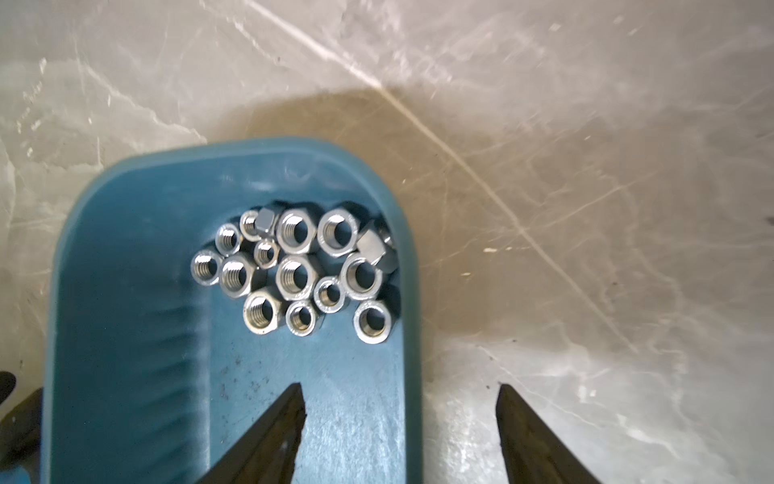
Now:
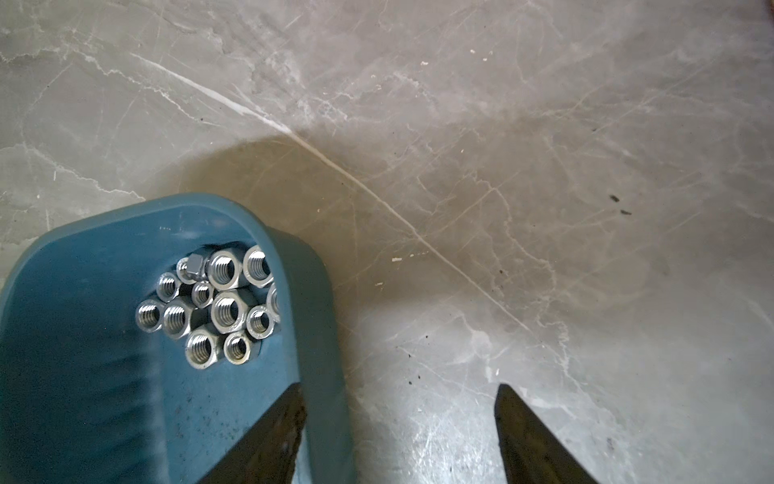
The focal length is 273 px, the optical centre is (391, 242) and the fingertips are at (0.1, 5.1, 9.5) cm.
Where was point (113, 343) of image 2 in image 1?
[165, 291]
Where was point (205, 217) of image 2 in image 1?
[290, 169]
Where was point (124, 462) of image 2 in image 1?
[167, 414]
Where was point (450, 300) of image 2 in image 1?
[548, 305]
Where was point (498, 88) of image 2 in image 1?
[645, 69]
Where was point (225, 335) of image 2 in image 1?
[288, 303]
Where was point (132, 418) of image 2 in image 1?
[178, 372]
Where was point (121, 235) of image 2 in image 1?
[193, 176]
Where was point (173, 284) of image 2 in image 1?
[234, 238]
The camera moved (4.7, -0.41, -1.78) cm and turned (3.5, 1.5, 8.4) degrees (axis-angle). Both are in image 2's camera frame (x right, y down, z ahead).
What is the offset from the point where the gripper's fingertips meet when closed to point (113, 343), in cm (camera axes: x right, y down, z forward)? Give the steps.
Match in image 1: (165, 291)
Lens distortion: small
With the camera's turn undone = (165, 291) rotated by (-3.5, -1.5, -8.4) degrees = (160, 344)
Parallax in x = 160 - 113 = 47 px
Pixels from centre = 160 - 391 = -231 px
Depth = (focal length × move right - pixels from centre × move ahead) / parallax = (273 × 4.7 - (-231) × (-1.78)) / 47 = (1283.1 - 411.18) / 47 = 871.92 / 47 = 18.6 cm
Right of the camera ≈ -19.1 cm
Down from the camera ≈ 6.4 cm
Offset = (right, down, depth) - fingertips = (-19.1, 6.4, 18.6) - (0.1, 5.1, 9.5) = (-19.2, 1.3, 9.1) cm
Between the fingers? no
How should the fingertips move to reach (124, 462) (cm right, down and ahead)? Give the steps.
Match in image 1: (167, 414)
Lens distortion: small
With the camera's turn undone = (167, 414) rotated by (-3.5, -1.5, -8.4) degrees = (175, 477)
Parallax in x = 175 - 124 = 51 px
Pixels from centre = 175 - 391 = -216 px
Depth = (focal length × move right - pixels from centre × move ahead) / parallax = (273 × 4.7 - (-216) × (-1.78)) / 51 = (1283.1 - 384.48) / 51 = 898.62 / 51 = 17.6 cm
Right of the camera ≈ -17.3 cm
Down from the camera ≈ 13.2 cm
Offset = (right, down, depth) - fingertips = (-17.3, 13.2, 17.6) - (0.1, 5.1, 9.5) = (-17.4, 8.1, 8.1) cm
Between the fingers? no
